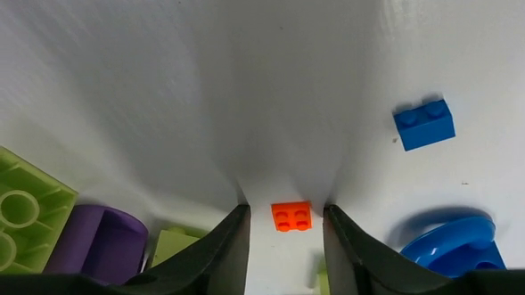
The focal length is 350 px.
To put the tiny blue lego at x=422, y=126 at the image centre by sliding the object itself, should it move left or right?
left
Would the larger lime green block at x=36, y=203 be left of centre in a horizontally flipped copy of this image?
no
Does the left half of the photo contain more or less of the tiny blue lego at x=422, y=126 than the right half?
less
